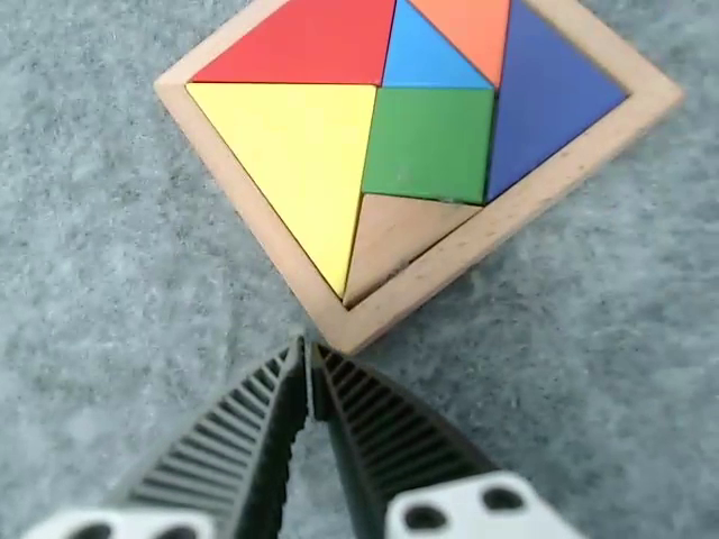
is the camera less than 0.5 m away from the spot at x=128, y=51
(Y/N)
Y.

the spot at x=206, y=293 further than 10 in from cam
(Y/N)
N.

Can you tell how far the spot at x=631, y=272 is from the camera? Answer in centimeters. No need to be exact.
14 cm.

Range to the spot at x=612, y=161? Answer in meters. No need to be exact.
0.15 m.

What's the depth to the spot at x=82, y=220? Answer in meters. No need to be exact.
0.18 m.

